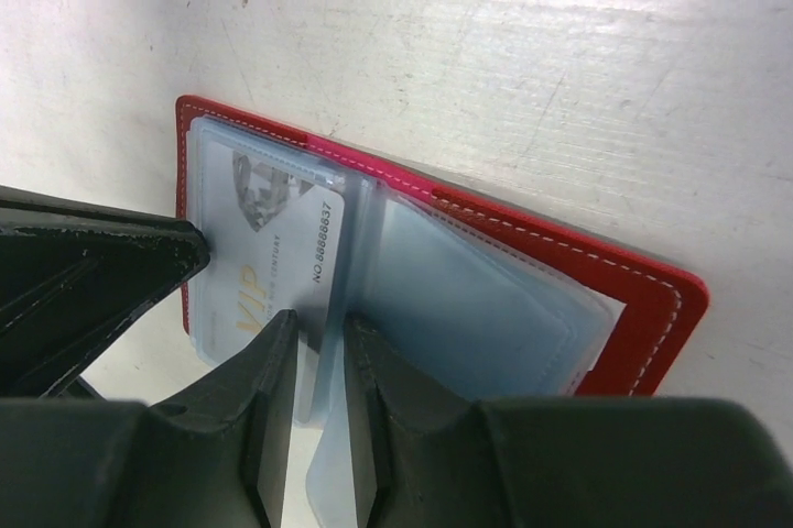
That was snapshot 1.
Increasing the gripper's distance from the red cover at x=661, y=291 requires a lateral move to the left.
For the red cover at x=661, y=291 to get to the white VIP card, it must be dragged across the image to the left.
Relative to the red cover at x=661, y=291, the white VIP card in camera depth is farther.
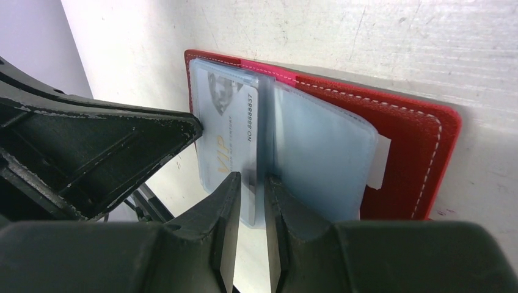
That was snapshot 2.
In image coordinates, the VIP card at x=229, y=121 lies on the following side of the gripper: left.
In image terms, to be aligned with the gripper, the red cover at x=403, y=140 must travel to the left.
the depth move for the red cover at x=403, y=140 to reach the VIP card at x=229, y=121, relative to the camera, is farther
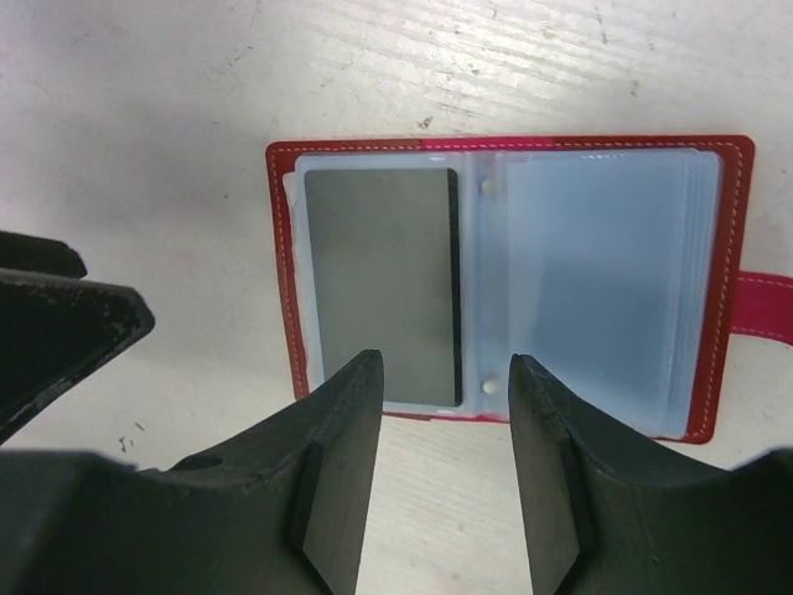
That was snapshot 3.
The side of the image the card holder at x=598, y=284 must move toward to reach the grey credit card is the left.
